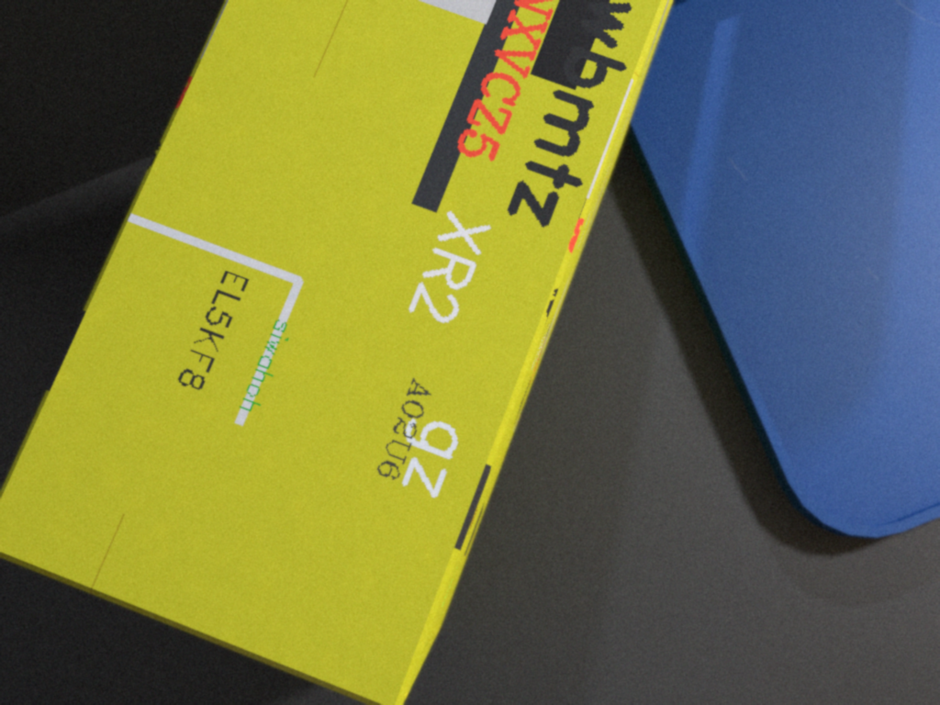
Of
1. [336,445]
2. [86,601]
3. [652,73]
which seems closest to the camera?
[336,445]

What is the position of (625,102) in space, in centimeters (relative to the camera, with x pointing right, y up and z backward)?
(2.2, 3.6, -16.0)

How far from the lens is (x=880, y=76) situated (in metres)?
0.384

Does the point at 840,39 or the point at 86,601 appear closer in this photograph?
the point at 86,601

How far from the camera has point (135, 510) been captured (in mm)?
148

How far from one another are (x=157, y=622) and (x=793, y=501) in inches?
8.15

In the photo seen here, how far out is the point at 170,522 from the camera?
148 mm

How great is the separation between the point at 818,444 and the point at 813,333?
0.037 m

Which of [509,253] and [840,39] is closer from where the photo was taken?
[509,253]

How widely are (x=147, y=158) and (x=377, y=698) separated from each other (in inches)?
11.08

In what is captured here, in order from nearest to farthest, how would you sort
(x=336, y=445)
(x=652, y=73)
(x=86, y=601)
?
1. (x=336, y=445)
2. (x=86, y=601)
3. (x=652, y=73)

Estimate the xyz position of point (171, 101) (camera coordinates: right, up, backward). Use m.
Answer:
(-0.095, 0.080, -0.353)

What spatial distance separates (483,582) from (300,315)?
21.9 cm

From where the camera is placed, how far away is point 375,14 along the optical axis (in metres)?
0.162

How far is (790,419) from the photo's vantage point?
362mm

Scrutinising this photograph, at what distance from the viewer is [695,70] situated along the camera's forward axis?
385 millimetres

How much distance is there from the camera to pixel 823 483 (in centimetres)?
35.8

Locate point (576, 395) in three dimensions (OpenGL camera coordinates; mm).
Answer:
(35, -14, -367)

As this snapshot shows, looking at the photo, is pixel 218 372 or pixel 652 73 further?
pixel 652 73

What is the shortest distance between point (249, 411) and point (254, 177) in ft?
0.110

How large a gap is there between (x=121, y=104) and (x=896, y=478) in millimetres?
272

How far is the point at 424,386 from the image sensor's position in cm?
15.1

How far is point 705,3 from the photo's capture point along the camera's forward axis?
1.278 ft
